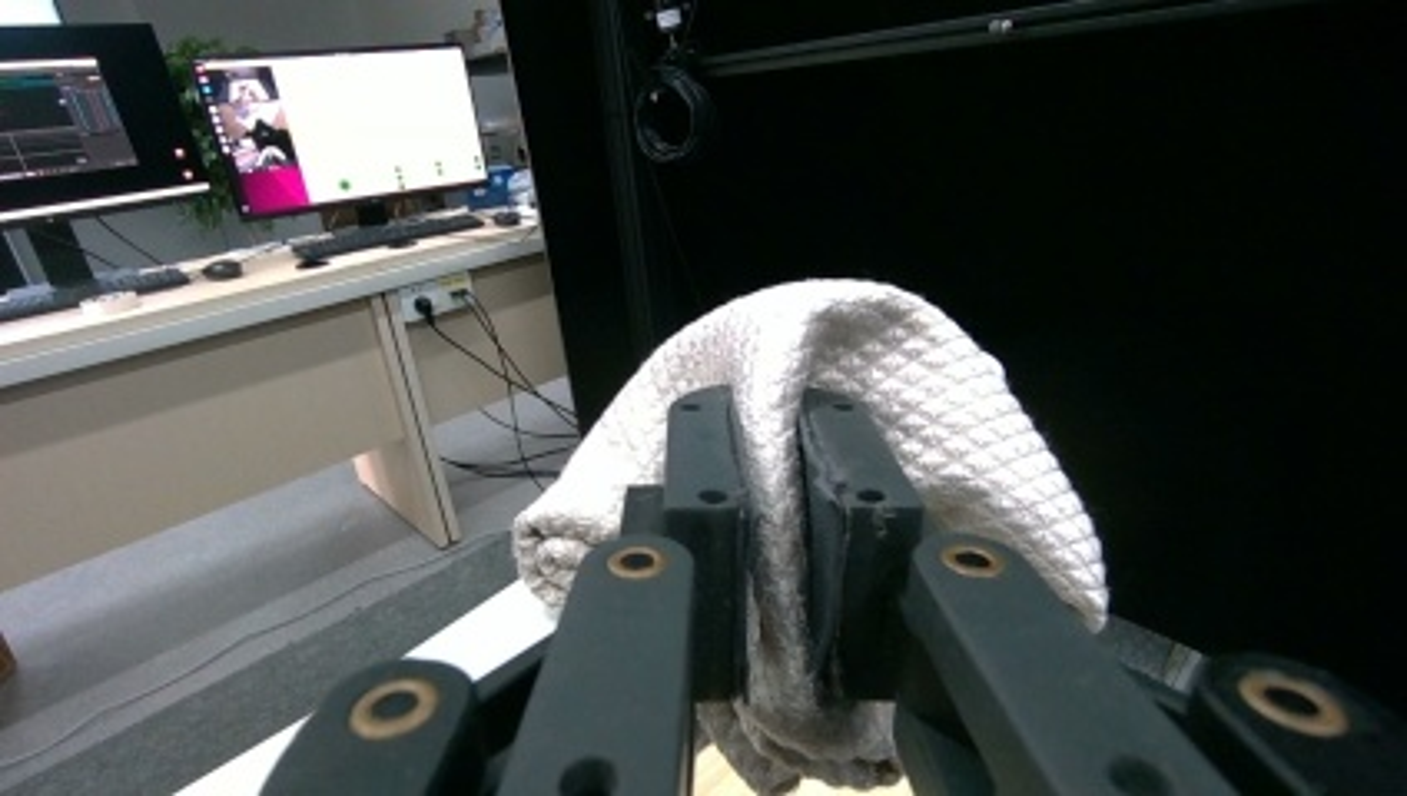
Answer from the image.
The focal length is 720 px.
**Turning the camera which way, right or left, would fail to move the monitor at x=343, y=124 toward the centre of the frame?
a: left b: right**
b

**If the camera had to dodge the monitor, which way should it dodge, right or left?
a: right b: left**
a

